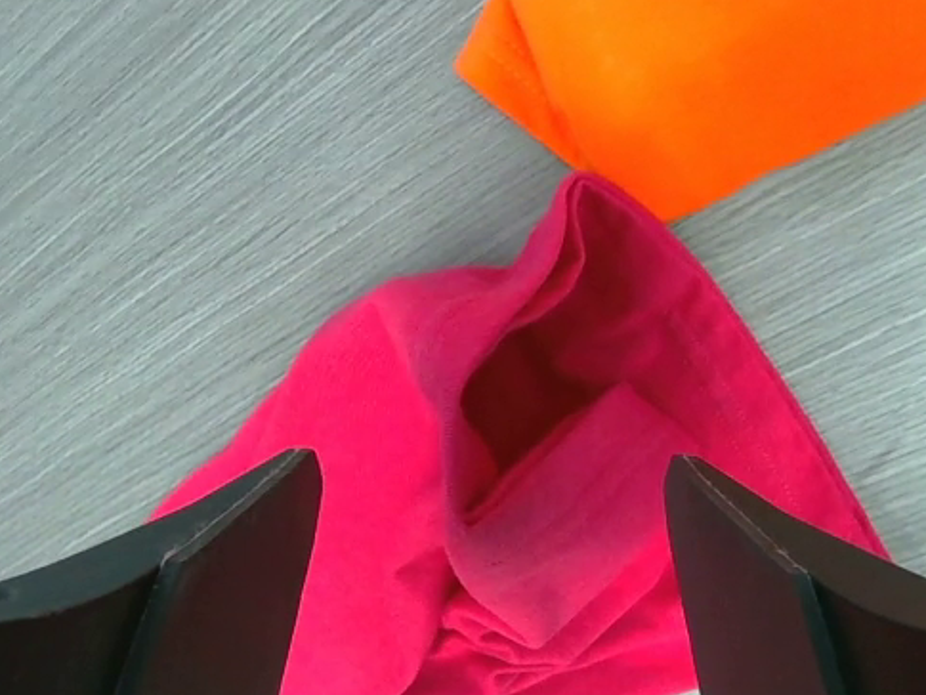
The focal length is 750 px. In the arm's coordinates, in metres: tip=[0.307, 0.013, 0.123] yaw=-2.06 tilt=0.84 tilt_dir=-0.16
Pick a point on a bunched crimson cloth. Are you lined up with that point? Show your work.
Bunched crimson cloth: at (556, 480)
Where the gripper would land if lowered vertically: (576, 425)
Error right in the picture ~ -0.004 m
Error up in the picture ~ -0.016 m
Picture right, in the arm's axes = (cos(yaw), sin(yaw)) = (cos(-2.06), sin(-2.06)) = (-0.470, -0.883)
Picture up, in the arm's axes = (-sin(yaw), cos(yaw)) = (0.883, -0.470)
Move = error right * picture right + error up * picture up = -0.004 * (-0.470, -0.883) + (-0.016) * (0.883, -0.470) = (-0.012, 0.011) m
New position = tip + move = (0.307, 0.013) + (-0.012, 0.011) = (0.295, 0.024) m
Length of the move = sqrt((-0.012)**2 + 0.011**2) = 0.016 m
Lined up (within 0.02 m)? 0.016 < 0.02, so yes
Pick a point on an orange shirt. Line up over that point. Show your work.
Orange shirt: at (766, 41)
Where the gripper would land if lowered vertically: (576, 425)
Error right in the picture ~ 0.049 m
Error up in the picture ~ 0.101 m
Picture right, in the arm's axes = (cos(yaw), sin(yaw)) = (cos(-2.06), sin(-2.06)) = (-0.470, -0.883)
Picture up, in the arm's axes = (-sin(yaw), cos(yaw)) = (0.883, -0.470)
Move = error right * picture right + error up * picture up = 0.049 * (-0.470, -0.883) + 0.101 * (0.883, -0.470) = (0.066, -0.091) m
New position = tip + move = (0.307, 0.013) + (0.066, -0.091) = (0.373, -0.078) m
Length of the move = sqrt(0.066**2 + (-0.091)**2) = 0.112 m
Lined up before moving (within 0.02 m)? 0.112 >= 0.02, so no
